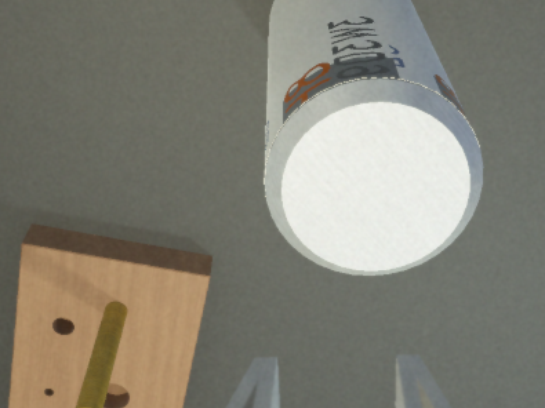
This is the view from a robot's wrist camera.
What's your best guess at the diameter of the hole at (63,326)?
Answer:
0.9 centimetres.
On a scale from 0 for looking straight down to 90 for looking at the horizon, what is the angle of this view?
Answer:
28°.
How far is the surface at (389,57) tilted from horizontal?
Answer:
90°.
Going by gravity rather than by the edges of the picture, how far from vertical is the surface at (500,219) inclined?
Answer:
90°.
